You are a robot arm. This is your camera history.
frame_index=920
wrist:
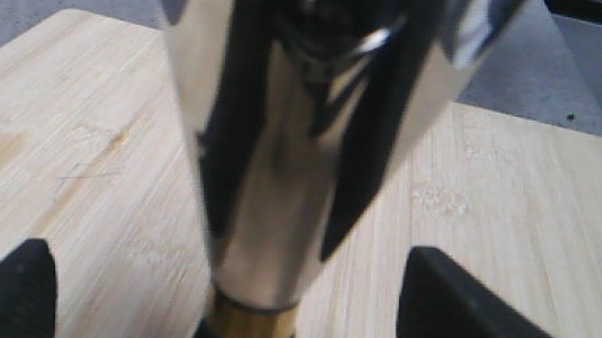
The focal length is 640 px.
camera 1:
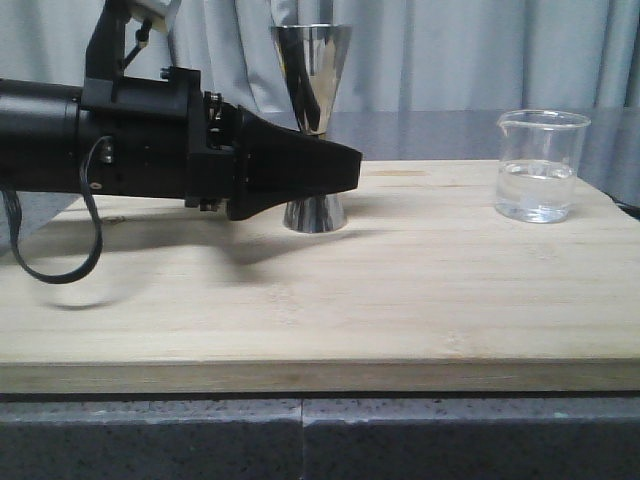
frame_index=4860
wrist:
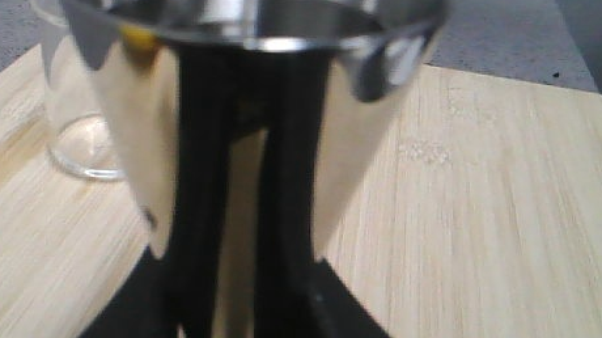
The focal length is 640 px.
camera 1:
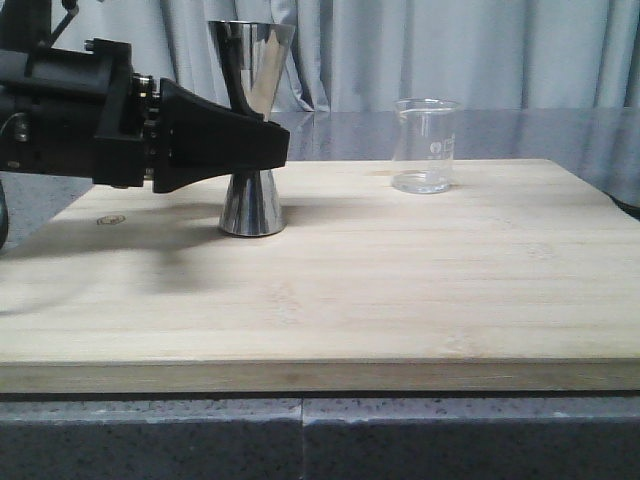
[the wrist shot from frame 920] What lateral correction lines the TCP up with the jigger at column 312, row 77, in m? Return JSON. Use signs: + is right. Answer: {"right_m": 0.007}
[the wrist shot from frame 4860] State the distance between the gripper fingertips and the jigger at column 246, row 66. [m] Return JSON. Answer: {"value_m": 0.070}
